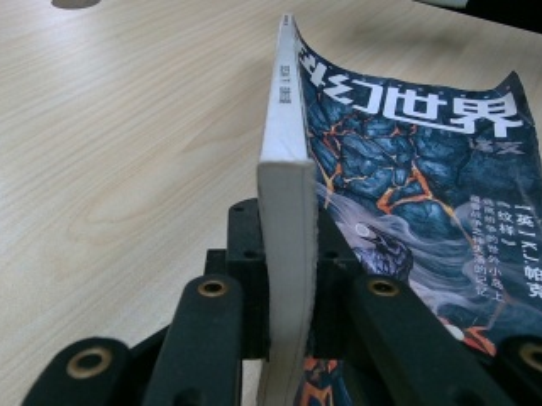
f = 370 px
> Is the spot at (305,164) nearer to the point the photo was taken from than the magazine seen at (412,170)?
yes
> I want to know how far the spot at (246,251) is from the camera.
about 8.6 centimetres
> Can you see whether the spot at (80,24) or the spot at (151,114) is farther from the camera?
the spot at (80,24)
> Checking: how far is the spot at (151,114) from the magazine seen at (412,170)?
about 17.5 centimetres
